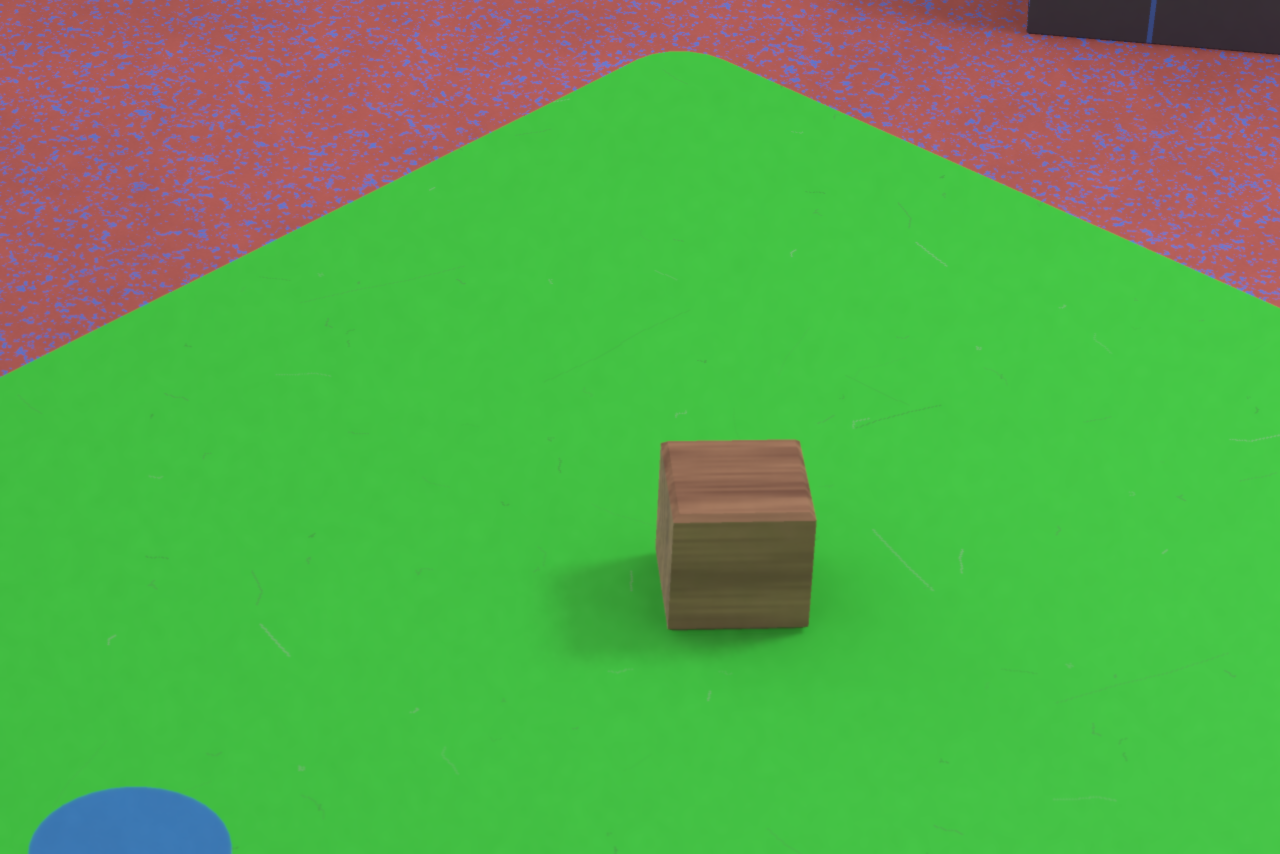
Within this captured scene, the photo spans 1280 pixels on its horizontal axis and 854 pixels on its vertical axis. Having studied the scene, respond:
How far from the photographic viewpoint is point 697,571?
2.930 ft

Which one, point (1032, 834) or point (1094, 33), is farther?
point (1094, 33)

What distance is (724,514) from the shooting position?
88.7 cm

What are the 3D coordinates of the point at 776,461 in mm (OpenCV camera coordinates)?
(31, 8, 905)

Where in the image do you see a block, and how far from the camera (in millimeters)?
[735, 534], 888 millimeters

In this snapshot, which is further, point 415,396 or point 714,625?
point 415,396

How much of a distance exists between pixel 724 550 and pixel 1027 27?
316 millimetres

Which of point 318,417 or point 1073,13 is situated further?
point 1073,13

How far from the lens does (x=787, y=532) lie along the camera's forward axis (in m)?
0.889

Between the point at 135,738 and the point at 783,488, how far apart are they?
0.510ft

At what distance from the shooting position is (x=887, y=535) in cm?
93.9

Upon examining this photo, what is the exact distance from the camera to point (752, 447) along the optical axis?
35.80 inches

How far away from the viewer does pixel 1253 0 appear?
114.3 centimetres

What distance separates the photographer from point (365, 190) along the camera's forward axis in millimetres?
1067

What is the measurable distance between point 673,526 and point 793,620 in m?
0.039

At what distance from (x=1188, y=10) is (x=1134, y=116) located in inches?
1.89

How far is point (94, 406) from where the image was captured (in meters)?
0.972

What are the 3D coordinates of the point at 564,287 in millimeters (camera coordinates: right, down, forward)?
(-20, -36, 1027)
